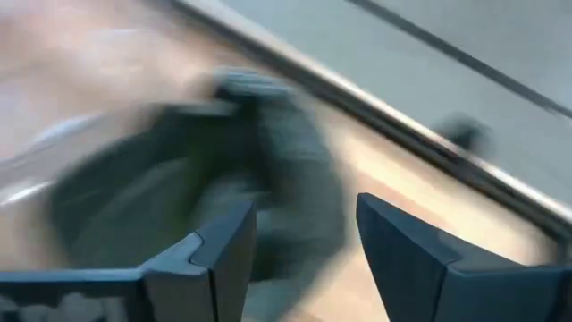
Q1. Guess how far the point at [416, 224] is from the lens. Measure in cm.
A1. 8 cm

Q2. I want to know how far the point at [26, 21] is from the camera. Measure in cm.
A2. 35 cm

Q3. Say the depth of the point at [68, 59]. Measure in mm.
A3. 346 mm

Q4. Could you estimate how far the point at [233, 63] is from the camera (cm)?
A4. 37 cm

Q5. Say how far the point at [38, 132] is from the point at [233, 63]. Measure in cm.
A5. 23 cm

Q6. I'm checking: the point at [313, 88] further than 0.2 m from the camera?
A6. yes

